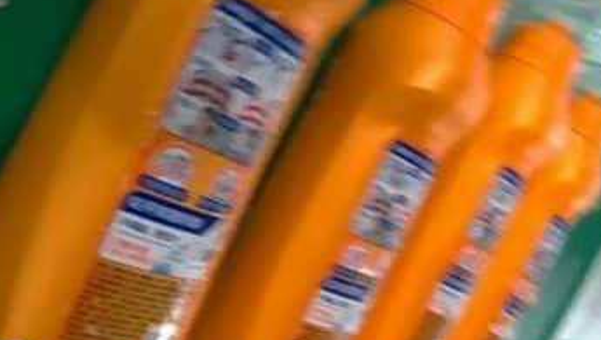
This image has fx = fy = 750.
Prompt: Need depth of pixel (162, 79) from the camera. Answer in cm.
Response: 25.6 cm.

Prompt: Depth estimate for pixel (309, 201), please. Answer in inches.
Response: 13.7 in.

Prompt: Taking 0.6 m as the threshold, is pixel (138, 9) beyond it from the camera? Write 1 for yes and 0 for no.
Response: 0

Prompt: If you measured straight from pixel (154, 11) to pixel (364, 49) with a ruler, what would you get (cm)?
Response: 12.4 cm.

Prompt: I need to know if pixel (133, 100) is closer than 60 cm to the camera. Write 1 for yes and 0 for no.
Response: 1

